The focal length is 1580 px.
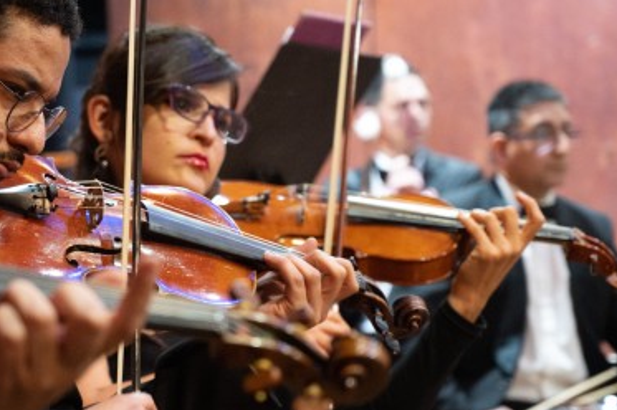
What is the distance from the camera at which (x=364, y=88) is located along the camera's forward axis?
11.2 feet

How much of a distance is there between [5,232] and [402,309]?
652mm

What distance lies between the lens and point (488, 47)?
6.23 meters

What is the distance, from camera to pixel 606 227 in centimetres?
489

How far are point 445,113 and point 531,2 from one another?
55 cm

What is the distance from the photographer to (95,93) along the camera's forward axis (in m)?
2.79

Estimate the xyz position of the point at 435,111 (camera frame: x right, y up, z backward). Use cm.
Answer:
(49, 36, -621)

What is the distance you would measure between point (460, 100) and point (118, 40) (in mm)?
3438

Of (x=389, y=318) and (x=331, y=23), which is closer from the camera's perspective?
(x=389, y=318)

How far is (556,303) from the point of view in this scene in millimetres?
4684

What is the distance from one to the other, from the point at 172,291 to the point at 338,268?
9.8 inches

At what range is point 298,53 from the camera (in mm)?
3284

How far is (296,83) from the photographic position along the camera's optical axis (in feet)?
10.8

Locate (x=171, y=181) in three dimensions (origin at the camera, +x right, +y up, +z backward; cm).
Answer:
(-24, 4, -278)

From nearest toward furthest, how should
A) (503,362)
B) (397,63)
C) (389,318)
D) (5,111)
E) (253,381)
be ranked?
(253,381) → (5,111) → (389,318) → (503,362) → (397,63)

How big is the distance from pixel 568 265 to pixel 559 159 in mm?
339

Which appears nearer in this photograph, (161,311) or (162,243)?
(161,311)

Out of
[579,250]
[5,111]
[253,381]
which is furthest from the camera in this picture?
[579,250]

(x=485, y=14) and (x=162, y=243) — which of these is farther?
(x=485, y=14)

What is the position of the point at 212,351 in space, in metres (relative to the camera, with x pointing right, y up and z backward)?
(-0.08, -0.12, -1.31)

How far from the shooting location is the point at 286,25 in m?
6.06

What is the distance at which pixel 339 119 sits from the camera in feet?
8.93

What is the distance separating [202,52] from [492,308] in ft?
6.04
